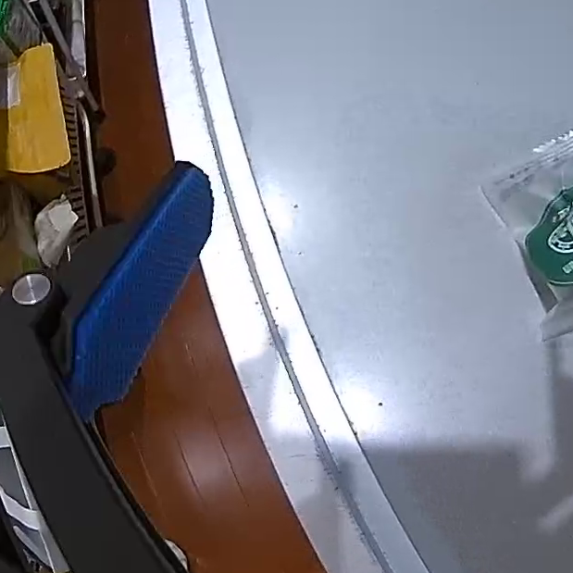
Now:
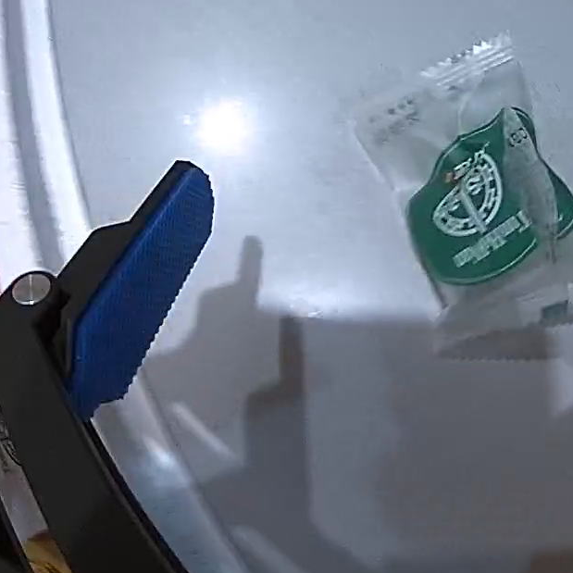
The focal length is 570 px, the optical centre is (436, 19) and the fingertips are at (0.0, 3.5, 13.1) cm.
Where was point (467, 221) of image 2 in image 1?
[572, 243]
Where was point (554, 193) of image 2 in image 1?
out of view
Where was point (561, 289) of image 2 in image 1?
out of view
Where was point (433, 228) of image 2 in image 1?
[547, 249]
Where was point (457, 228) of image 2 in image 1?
[565, 247]
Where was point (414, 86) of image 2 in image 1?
[528, 159]
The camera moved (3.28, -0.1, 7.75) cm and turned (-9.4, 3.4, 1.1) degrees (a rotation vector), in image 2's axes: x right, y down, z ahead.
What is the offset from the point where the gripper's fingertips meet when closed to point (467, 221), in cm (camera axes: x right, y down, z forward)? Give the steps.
Match in image 1: (572, 243)
Lens distortion: too large to triangulate
Estimated depth ≈ 14.0 cm
Right of the camera ≈ 0.8 cm
Down from the camera ≈ 5.2 cm
From the fingertips = (right, down, depth) - fingertips = (0.8, 5.2, 14.0) - (0.0, 3.5, 13.1) = (0.8, 1.7, 0.9) cm
Would closing now pinch that exact spot? no
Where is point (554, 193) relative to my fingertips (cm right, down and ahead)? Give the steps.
Match in image 1: out of view, so can't triangulate
Estimated depth ≈ 13.5 cm
Right of the camera ≈ 2.9 cm
Down from the camera ≈ 4.3 cm
From the fingertips = (right, down, depth) - fingertips = (2.9, 4.3, 13.5) - (0.0, 3.5, 13.1) = (2.9, 0.8, 0.4) cm
Would closing now pinch that exact spot? maybe
